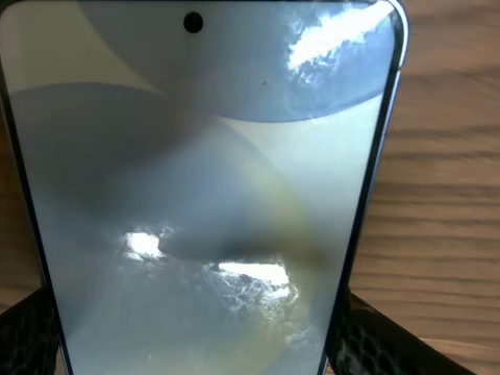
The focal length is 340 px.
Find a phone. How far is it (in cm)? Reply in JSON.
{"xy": [197, 109], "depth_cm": 6.5}
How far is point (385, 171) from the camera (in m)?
0.08
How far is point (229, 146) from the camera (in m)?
0.07
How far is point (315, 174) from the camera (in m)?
0.07
